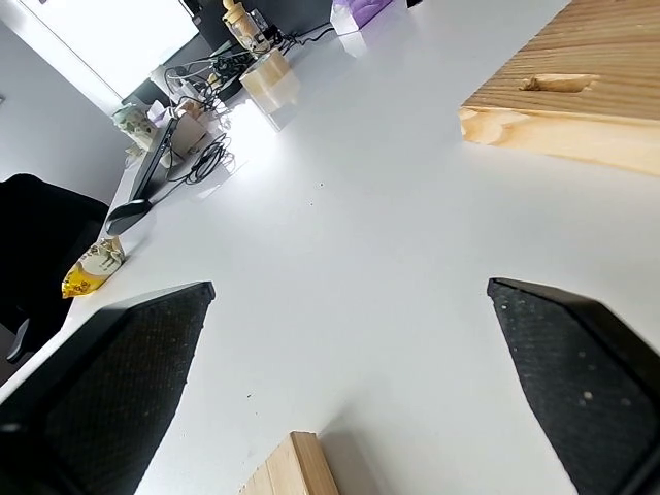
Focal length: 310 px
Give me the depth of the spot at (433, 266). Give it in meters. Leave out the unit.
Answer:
0.177
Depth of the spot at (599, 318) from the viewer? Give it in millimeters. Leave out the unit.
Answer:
61
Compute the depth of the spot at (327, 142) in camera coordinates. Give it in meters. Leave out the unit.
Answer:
0.364
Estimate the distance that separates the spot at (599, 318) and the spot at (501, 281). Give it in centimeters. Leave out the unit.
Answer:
2.9
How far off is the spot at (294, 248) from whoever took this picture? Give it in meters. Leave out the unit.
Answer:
0.266
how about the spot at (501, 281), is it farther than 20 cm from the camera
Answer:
No
